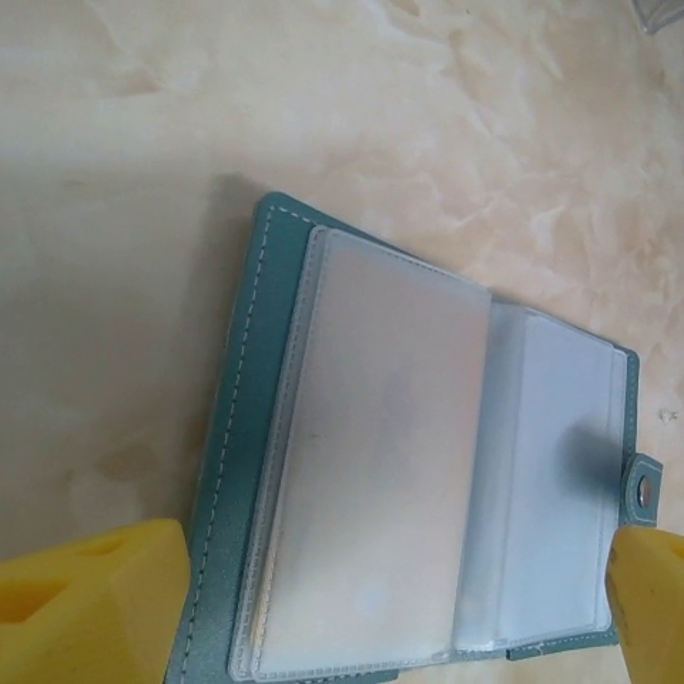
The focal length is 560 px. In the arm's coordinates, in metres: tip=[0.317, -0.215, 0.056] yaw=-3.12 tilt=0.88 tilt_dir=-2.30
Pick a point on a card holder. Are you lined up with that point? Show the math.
Card holder: pixel (376, 472)
Spot straight below the gripper: (303, 525)
Gap right in the picture: about 0.019 m
Gap up in the picture: about 0.011 m
Picture right, in the arm's axes = (cos(yaw), sin(yaw)) = (cos(-3.12), sin(-3.12)) = (-1.000, -0.022)
Picture up, in the arm's axes = (-sin(yaw), cos(yaw)) = (0.022, -1.000)
Move = gap right * picture right + gap up * picture up = 0.019 * (-1.000, -0.022) + 0.011 * (0.022, -1.000) = (-0.019, -0.011) m
New position = tip + move = (0.317, -0.215) + (-0.019, -0.011) = (0.298, -0.226) m
Distance to move = sqrt((-0.019)^2 + (-0.011)^2) = 0.022 m
Lined up (within 0.02 m)? 0.022 >= 0.02, so no
